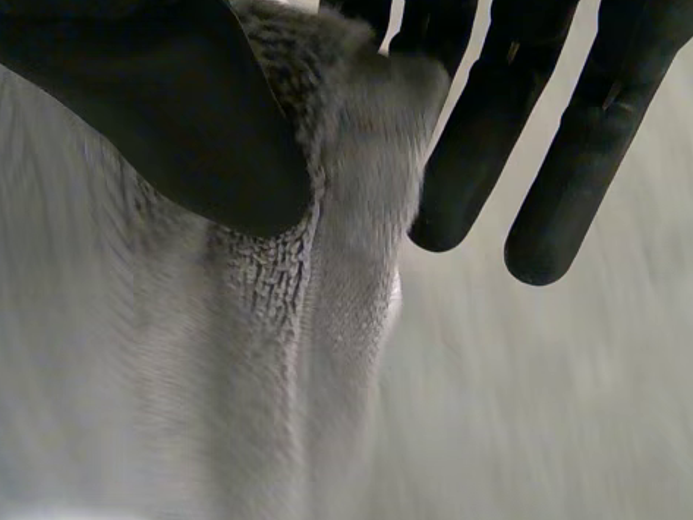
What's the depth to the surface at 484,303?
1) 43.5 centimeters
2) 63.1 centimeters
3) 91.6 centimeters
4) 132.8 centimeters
2)
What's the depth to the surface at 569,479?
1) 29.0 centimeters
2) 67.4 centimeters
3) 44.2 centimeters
2)
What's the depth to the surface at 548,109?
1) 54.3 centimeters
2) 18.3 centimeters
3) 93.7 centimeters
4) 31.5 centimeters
1)
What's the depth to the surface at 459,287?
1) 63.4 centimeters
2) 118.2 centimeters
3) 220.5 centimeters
1)
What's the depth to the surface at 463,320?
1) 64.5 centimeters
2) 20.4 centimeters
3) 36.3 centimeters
1)
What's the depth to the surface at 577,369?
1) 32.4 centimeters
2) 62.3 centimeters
2)
